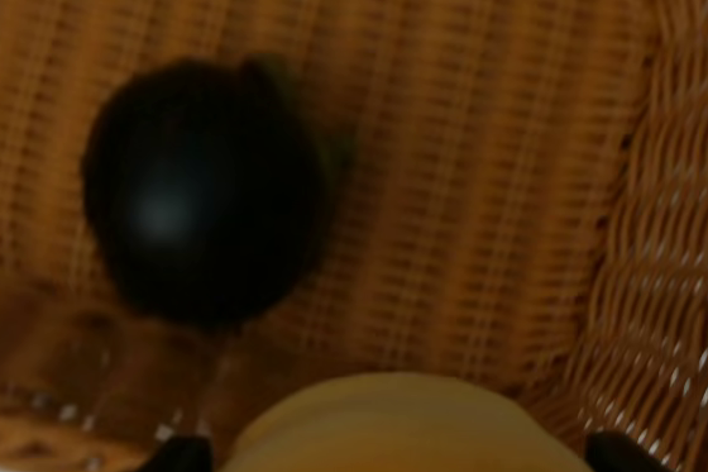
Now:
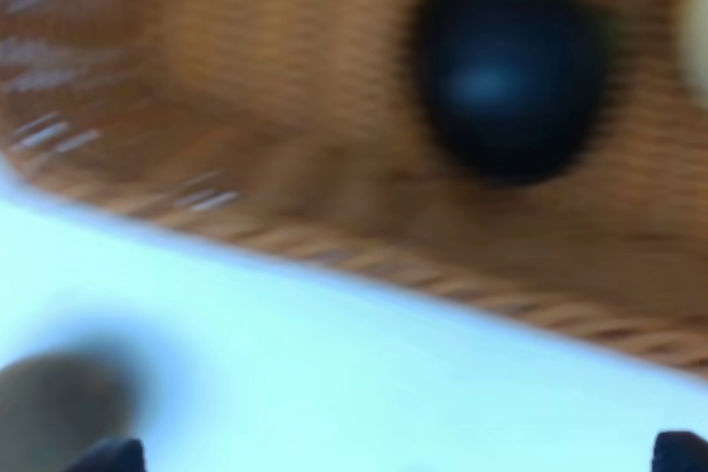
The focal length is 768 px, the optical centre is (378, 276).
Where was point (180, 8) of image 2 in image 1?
out of view
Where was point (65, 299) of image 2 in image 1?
out of view
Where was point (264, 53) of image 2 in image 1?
out of view
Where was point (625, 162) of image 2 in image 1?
[401, 217]
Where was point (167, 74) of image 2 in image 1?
out of view
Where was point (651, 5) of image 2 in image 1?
[416, 48]
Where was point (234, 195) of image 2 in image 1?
out of view
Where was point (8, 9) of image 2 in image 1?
out of view
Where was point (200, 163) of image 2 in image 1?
out of view
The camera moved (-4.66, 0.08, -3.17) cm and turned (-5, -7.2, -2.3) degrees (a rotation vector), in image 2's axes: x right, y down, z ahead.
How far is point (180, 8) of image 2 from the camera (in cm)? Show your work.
In image 1: out of view, so can't triangulate
Depth by eye ≈ 26.0 cm
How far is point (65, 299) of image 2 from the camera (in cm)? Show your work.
In image 1: out of view, so can't triangulate
Depth by eye ≈ 29.4 cm
